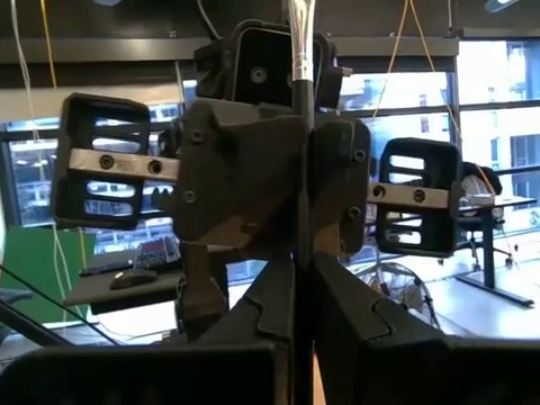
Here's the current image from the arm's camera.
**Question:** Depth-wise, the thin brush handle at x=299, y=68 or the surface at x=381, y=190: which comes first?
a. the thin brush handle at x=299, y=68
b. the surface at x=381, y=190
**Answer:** a

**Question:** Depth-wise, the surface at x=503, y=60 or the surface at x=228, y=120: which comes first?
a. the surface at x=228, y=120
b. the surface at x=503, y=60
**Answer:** a

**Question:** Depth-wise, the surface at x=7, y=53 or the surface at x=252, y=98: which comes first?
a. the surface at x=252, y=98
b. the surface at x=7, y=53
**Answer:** a

